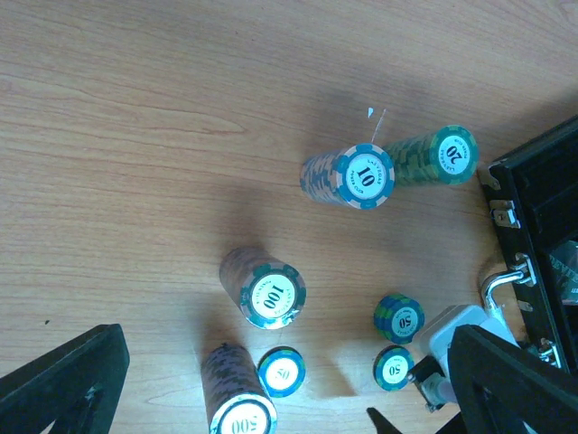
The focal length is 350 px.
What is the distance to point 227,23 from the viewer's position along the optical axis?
0.248 meters

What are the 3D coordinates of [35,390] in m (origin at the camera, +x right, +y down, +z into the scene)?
(-0.045, 0.031, 0.063)

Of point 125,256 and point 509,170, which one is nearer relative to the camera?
point 125,256

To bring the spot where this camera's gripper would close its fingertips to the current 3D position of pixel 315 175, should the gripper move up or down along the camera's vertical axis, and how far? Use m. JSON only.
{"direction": "up", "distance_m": 0.064}

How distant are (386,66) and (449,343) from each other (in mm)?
216

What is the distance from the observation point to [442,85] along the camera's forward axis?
1.002 ft

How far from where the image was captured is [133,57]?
0.760 ft

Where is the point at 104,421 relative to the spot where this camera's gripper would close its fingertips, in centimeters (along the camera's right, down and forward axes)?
(-4.5, 1.5, -1.1)

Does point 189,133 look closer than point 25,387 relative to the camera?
No

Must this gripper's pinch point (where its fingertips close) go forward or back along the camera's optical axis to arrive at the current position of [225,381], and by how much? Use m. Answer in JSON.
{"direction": "forward", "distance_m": 0.121}

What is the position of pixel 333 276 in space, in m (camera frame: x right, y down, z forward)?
(0.039, 0.047, 0.289)

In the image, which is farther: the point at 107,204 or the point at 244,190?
the point at 244,190

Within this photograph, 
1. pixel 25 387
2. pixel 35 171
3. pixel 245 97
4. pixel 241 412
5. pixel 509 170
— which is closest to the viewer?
pixel 25 387

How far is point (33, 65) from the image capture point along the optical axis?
21.5 cm

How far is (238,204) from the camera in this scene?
260 mm

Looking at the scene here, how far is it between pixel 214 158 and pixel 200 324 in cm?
12.1

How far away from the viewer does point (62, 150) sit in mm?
223

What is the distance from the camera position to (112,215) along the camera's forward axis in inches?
9.24

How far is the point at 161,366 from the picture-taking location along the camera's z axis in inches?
9.91

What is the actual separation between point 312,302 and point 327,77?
0.178 m

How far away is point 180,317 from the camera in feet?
0.831

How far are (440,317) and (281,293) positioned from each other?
9.7 centimetres

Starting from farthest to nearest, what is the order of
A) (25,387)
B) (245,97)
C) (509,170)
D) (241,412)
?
(509,170) → (245,97) → (241,412) → (25,387)

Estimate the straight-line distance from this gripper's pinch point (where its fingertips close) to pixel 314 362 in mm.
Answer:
212

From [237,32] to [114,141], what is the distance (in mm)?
116

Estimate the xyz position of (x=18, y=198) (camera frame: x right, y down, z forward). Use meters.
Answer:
(-0.167, -0.013, 0.218)
